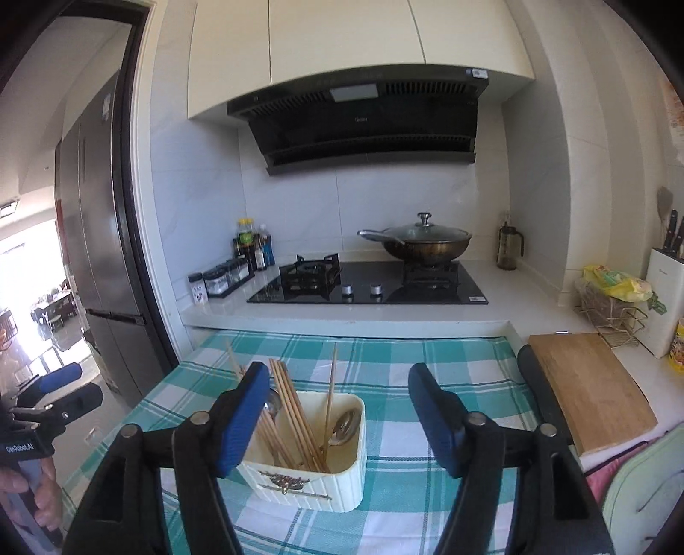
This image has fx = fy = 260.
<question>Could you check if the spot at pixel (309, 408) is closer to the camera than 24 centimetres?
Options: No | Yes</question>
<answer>No</answer>
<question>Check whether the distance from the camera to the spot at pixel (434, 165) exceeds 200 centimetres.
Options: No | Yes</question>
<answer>No</answer>
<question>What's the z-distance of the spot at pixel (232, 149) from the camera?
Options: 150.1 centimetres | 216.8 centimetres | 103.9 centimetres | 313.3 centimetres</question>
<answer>103.9 centimetres</answer>
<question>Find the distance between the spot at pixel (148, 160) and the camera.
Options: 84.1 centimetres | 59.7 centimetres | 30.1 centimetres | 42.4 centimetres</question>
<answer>59.7 centimetres</answer>
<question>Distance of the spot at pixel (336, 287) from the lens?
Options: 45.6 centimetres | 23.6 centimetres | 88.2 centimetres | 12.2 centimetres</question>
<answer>88.2 centimetres</answer>
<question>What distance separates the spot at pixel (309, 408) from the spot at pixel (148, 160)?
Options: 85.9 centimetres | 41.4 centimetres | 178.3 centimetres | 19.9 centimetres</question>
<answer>85.9 centimetres</answer>
